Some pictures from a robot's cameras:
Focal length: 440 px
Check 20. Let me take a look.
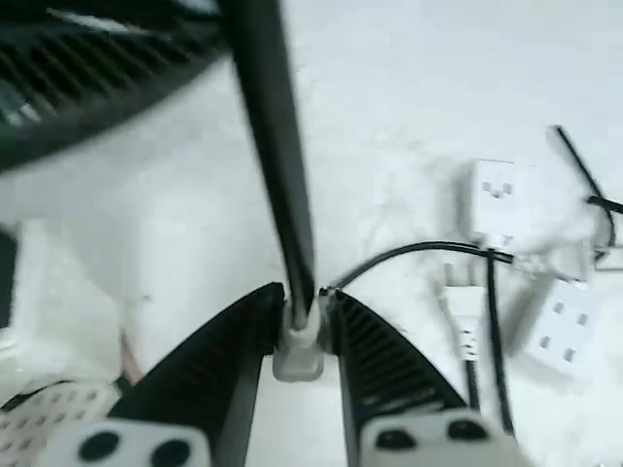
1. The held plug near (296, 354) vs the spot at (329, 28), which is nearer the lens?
the held plug near (296, 354)
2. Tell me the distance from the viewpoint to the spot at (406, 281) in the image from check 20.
about 10.0 in
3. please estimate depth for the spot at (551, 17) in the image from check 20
about 14.9 in
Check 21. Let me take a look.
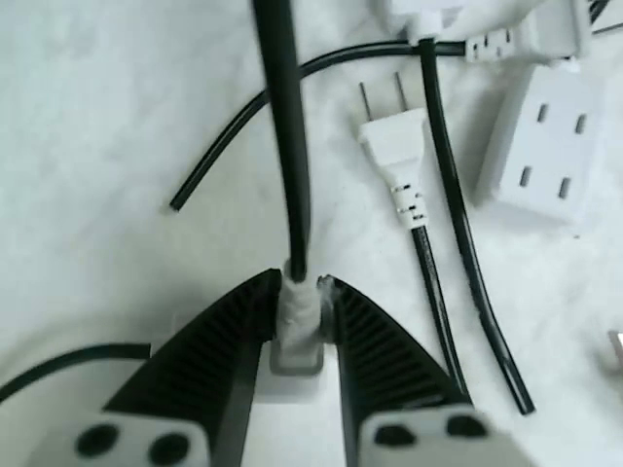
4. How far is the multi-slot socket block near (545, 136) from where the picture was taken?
about 5.5 in
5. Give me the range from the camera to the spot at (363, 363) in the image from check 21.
about 3.8 in
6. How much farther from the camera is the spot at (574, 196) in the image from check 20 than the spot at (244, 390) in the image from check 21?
7.2 in
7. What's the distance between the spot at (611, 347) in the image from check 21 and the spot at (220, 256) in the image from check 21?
about 5.3 in
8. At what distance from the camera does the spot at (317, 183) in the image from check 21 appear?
about 6.0 in
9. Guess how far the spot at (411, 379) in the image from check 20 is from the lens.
about 3.6 in
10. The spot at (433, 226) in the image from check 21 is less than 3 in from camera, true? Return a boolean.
false
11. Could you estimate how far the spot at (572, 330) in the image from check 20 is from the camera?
about 8.7 in
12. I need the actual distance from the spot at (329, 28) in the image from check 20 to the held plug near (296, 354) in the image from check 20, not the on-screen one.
about 13.0 in
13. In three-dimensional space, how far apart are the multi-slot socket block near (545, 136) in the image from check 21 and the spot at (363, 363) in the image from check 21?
about 3.7 in
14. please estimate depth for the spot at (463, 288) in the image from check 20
about 9.7 in
